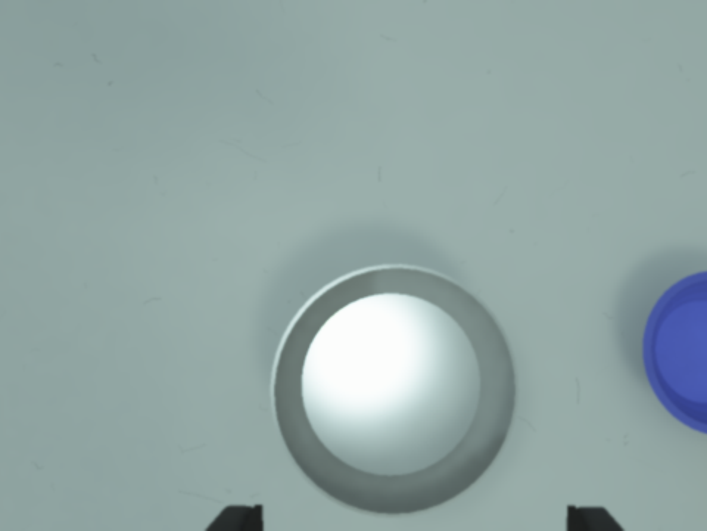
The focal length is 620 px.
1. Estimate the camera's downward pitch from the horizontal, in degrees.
83°
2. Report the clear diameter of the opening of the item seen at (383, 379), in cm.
10.1 centimetres
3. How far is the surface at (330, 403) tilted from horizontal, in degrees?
0°
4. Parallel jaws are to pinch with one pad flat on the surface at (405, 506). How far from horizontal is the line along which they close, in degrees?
8°
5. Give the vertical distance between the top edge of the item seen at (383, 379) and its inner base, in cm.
2.9 centimetres
